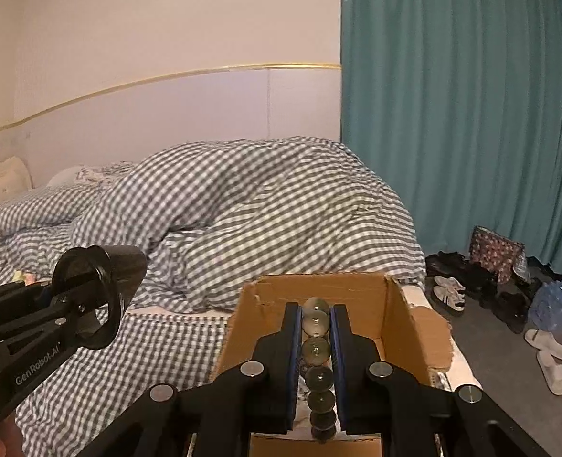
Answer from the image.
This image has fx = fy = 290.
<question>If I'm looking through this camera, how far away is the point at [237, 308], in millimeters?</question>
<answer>412 millimeters</answer>
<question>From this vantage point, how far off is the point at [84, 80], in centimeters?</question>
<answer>120.3 centimeters</answer>
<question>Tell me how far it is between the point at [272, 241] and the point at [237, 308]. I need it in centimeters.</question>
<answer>17.6 centimeters</answer>
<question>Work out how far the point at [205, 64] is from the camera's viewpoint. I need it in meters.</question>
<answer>1.201 meters</answer>
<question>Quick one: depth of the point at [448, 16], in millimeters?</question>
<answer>1053 millimeters</answer>
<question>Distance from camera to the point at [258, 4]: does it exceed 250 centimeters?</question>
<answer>no</answer>
